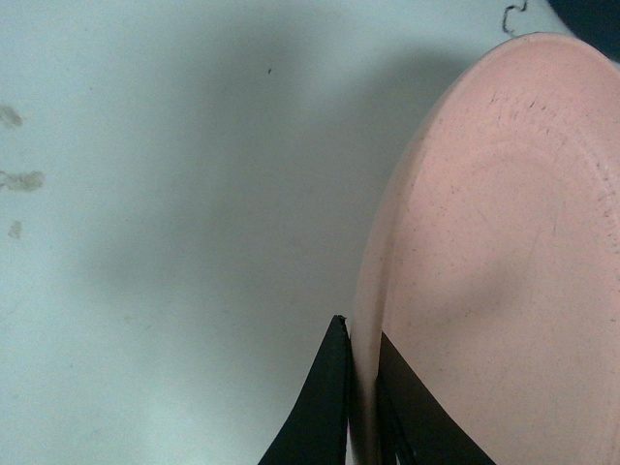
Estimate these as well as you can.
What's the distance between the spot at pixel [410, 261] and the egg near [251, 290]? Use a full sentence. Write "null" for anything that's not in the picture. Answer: null
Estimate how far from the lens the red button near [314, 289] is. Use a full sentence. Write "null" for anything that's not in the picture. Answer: null
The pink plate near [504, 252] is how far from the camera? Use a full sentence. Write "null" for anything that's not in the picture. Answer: The pink plate near [504, 252] appears at a camera distance of 151 millimetres.
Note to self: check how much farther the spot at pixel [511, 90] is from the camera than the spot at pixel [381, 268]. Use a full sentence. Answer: The camera's distance to the spot at pixel [511, 90] is greater than its distance to the spot at pixel [381, 268] by 63 millimetres.
